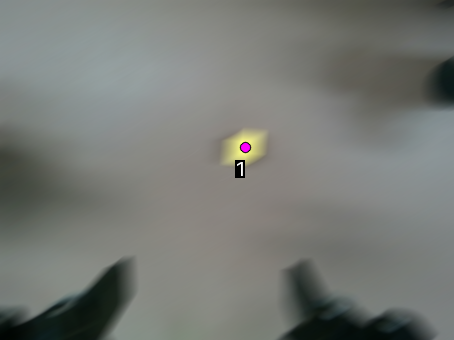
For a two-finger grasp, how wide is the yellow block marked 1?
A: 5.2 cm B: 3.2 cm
A
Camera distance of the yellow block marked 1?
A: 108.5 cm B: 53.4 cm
B
